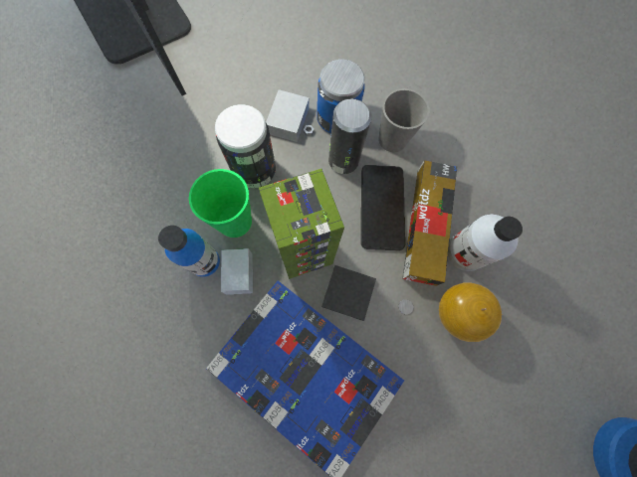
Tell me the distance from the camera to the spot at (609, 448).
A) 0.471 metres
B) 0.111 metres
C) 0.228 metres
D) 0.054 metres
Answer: A
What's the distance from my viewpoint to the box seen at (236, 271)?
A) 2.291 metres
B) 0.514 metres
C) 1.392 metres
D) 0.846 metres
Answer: B
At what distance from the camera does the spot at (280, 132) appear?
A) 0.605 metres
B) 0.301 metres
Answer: A
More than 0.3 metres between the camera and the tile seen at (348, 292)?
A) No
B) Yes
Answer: B
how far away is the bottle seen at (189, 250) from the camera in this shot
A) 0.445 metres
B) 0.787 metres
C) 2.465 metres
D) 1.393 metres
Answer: A
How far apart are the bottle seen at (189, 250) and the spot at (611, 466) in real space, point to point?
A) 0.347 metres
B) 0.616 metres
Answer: B
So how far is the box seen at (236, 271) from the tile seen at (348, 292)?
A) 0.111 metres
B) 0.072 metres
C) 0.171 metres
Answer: C
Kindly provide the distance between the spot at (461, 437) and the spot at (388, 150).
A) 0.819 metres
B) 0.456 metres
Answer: B
